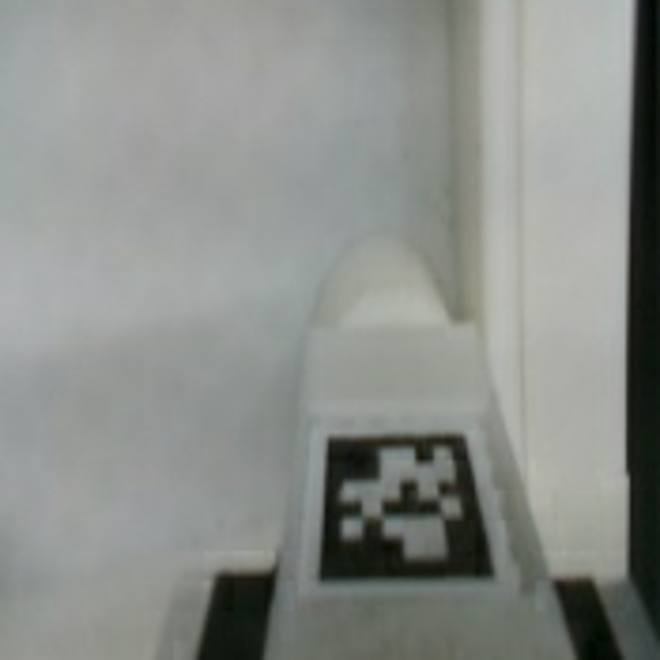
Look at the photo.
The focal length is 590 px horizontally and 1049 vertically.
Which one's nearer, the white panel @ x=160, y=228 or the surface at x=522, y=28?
The surface at x=522, y=28.

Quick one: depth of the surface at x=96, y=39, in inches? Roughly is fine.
5 inches.

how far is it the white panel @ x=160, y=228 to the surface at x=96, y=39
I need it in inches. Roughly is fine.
1 inch.

